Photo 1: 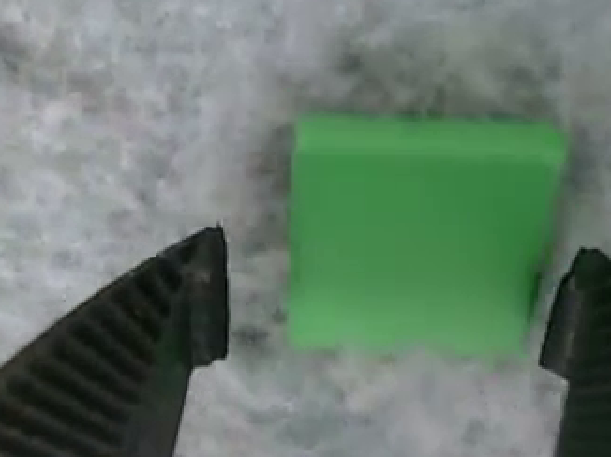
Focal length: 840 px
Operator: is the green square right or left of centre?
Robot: right
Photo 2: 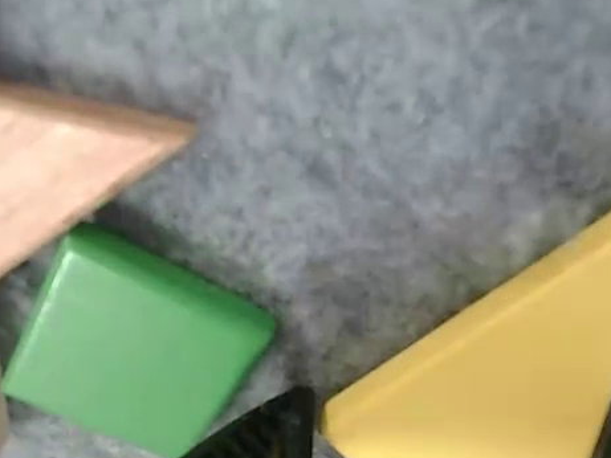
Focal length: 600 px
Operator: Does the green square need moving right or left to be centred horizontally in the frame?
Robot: right
